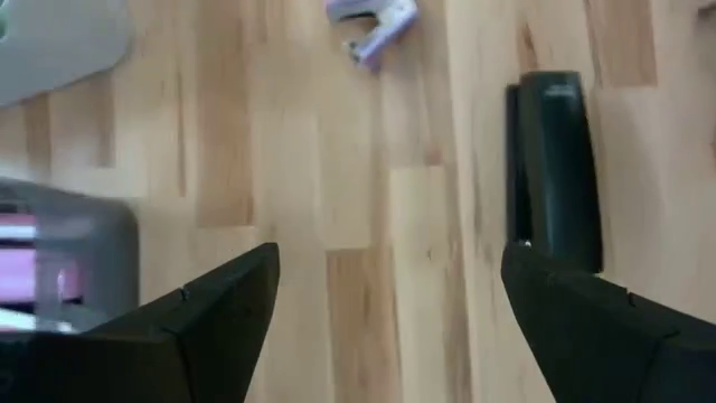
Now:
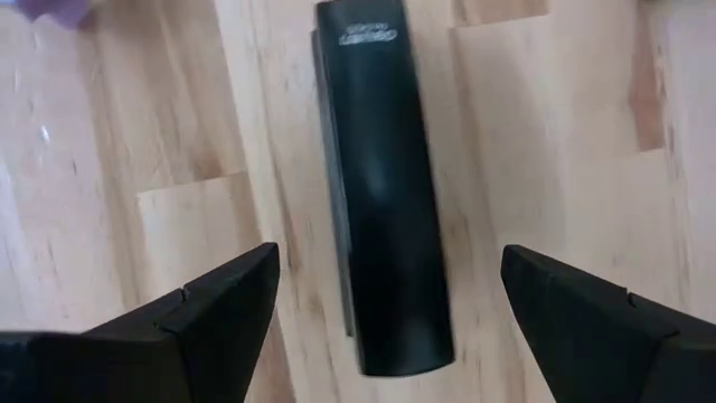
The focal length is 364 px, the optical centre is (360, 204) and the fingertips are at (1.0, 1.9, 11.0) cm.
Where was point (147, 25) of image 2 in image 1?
[409, 72]
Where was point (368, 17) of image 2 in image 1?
[560, 81]
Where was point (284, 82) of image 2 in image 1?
[484, 113]
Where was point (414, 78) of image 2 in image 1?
[586, 120]
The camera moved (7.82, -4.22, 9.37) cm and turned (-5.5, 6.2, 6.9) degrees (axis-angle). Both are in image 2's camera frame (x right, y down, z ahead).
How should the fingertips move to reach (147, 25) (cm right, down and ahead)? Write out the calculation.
Same point in image 1: (409, 72)
Lens distortion: small
With the camera's turn undone = (409, 72) rotated by (5.5, -6.2, -6.9) degrees = (352, 29)
Shift in x = 352 - 147 = 205 px
Pixels from centre = 352 - 360 = -8 px
Depth = (focal length * move right - pixels from centre * move ahead) / shift = (364 * 7.82 - (-8) * 9.37) / 205 = (2846.48 - (-74.96)) / 205 = 2921.44 / 205 = 14.3 cm
Right of the camera ~ -8.6 cm
Down from the camera ~ -7.2 cm
From the fingertips = (right, down, depth) - fingertips = (-8.6, -7.2, 14.3) - (1.0, 1.9, 11.0) = (-9.6, -9.1, 3.3) cm
Would the fingertips close on that exact spot? no
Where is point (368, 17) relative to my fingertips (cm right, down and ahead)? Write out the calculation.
Same point in image 1: (560, 81)
Lens distortion: small
With the camera's turn undone = (560, 81) rotated by (5.5, -6.2, -6.9) degrees = (500, 27)
Shift in x = 500 - 368 = 132 px
Pixels from centre = 500 - 360 = 140 px
Depth = (focal length * move right - pixels from centre * move ahead) / shift = (364 * 7.82 - 140 * 9.37) / 132 = (2846.48 - 1311.8) / 132 = 1534.68 / 132 = 11.6 cm
Right of the camera = (x - centre x) * depth / focal length = (368 - 360) * 11.6 / 364 = 0.3 cm
Down from the camera = (y - centre y) * depth / focal length = (17 - 204) * 11.6 / 364 = -6.0 cm
From the fingertips = (right, down, depth) - fingertips = (0.3, -6.0, 11.6) - (1.0, 1.9, 11.0) = (-0.7, -7.9, 0.6) cm
Would the fingertips close on that exact spot? no
